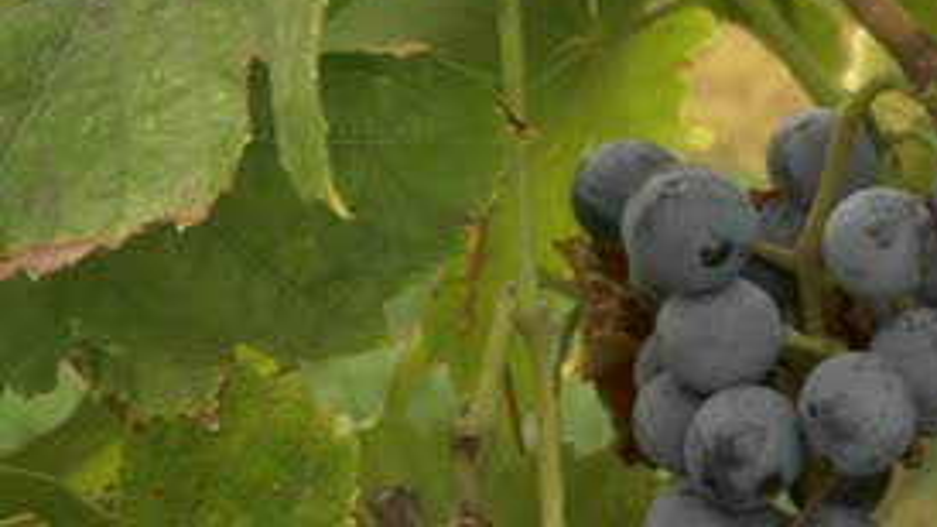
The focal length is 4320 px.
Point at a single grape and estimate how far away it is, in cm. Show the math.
Position in the image: (689, 230)
Edges: (624, 237), (754, 220)
Size in the image = √((754 − 624)² + (237 − 220)²) = 131 px
Actual size ≈ 1.5 cm
Depth = focal length × actual size ÷ size in the image = 4320 × 1.5 ÷ 131 = 49.5 cm
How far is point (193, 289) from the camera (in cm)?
47.9
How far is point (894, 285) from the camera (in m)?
0.479
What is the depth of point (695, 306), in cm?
48.3
